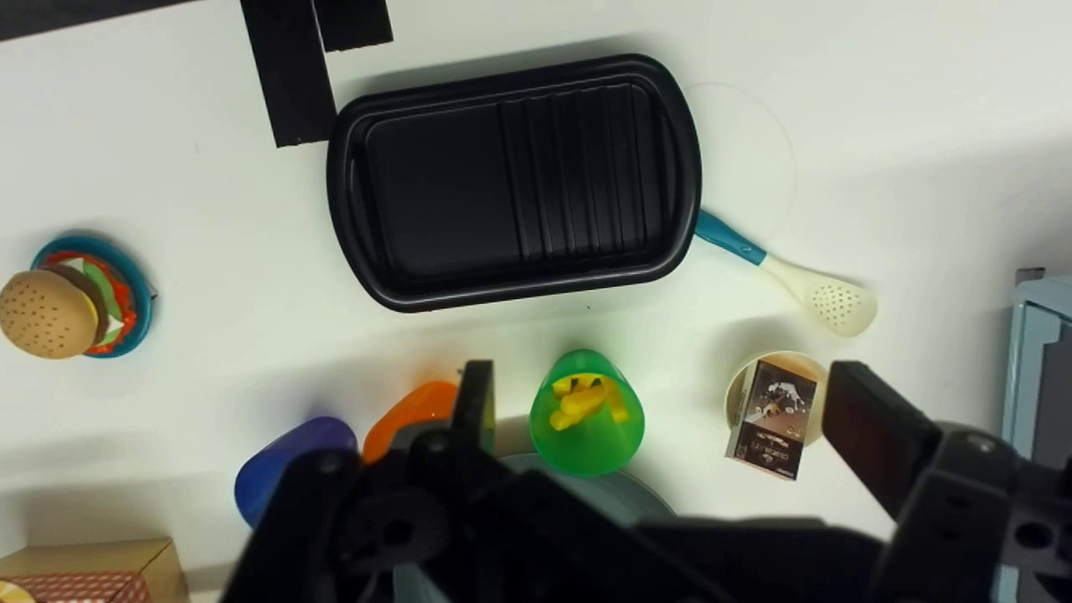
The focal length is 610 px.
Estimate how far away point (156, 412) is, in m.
0.512
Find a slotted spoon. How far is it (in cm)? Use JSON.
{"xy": [842, 304], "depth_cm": 45.5}
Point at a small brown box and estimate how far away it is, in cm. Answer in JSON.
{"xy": [113, 572], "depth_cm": 49.2}
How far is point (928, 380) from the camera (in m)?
0.478
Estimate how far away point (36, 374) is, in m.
0.510
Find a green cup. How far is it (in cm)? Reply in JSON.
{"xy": [590, 449], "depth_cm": 44.5}
